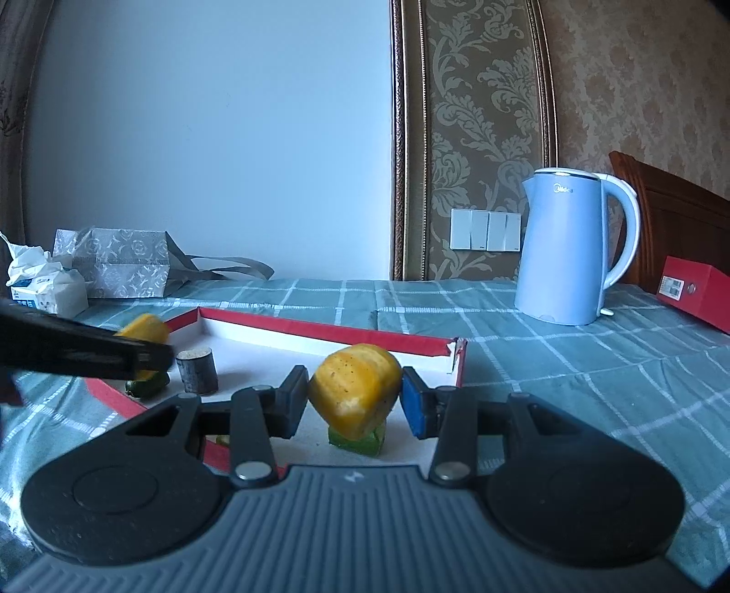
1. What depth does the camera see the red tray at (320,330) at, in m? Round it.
0.36 m
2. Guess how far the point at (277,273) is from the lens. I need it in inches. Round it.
32 in
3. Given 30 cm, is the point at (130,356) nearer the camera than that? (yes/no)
Yes
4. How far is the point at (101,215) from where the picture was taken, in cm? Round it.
78 cm
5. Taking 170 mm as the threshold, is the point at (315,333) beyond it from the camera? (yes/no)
Yes
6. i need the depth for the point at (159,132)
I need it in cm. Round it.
72 cm
